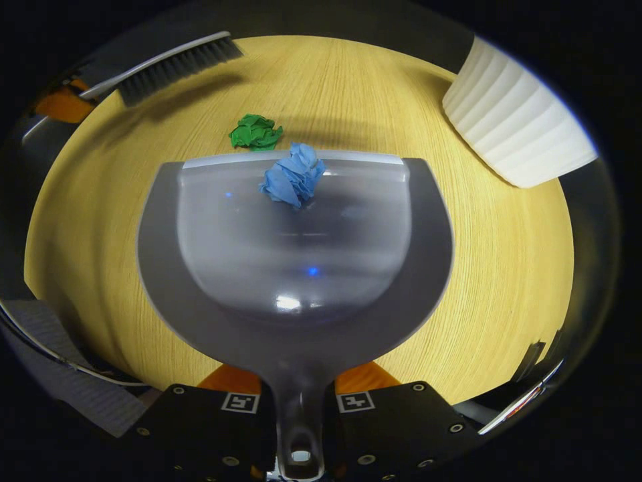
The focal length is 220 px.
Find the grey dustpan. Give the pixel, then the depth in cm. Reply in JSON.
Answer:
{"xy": [293, 268], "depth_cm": 16.3}

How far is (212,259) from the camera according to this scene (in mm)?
155

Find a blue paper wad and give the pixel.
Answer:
[293,177]

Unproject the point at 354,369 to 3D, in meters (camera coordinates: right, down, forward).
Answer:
(0.019, 0.069, 0.090)

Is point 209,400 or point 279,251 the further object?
point 279,251

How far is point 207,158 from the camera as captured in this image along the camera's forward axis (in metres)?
0.160

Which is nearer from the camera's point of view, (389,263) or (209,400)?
(209,400)

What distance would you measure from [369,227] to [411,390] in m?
0.135

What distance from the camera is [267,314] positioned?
0.479 feet

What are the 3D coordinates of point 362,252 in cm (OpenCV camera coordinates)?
(3.3, 1.0, 16.9)

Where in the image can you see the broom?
(168, 64)

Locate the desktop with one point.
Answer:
(501, 268)

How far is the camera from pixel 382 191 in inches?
7.04

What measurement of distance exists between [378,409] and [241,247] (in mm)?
150

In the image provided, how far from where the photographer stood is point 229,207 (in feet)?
0.545

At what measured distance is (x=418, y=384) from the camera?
67 mm

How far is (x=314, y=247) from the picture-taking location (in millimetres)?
169

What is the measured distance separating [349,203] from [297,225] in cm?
4.7

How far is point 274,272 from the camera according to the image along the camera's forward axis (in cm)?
16.0

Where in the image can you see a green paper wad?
(255, 132)

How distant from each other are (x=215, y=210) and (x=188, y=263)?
0.053 meters
